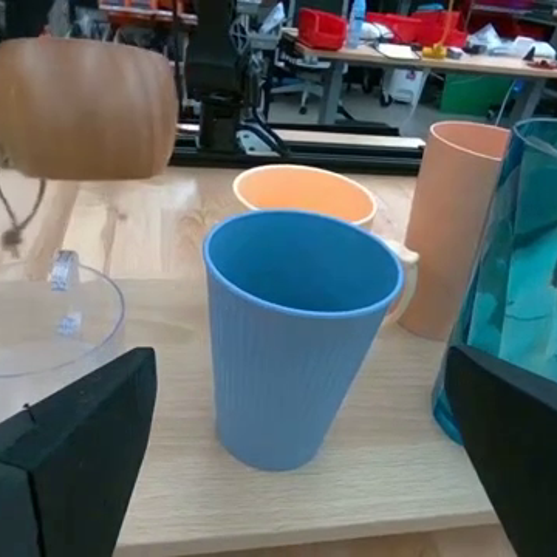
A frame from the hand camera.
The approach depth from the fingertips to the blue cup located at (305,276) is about 13.8 cm.
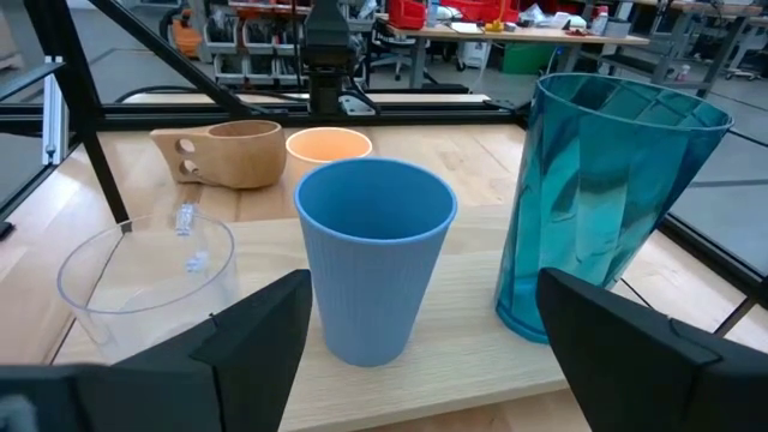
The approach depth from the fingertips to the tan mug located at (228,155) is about 34.1 cm.
